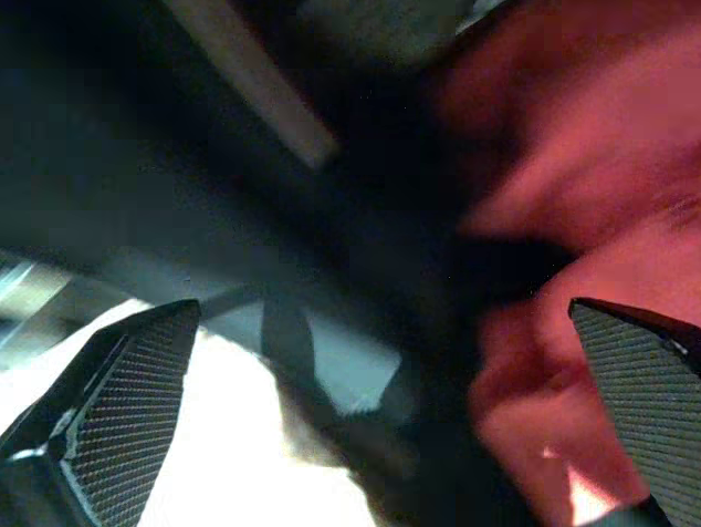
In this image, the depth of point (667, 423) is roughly 0.06 metres.
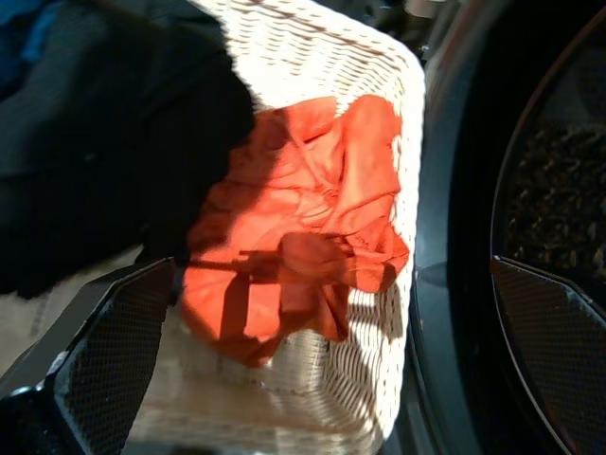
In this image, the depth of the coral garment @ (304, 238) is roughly 0.26 metres.
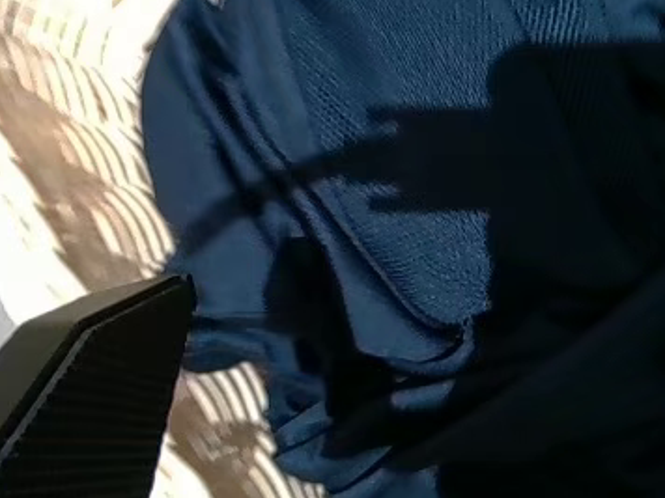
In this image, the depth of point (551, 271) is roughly 0.14 metres.
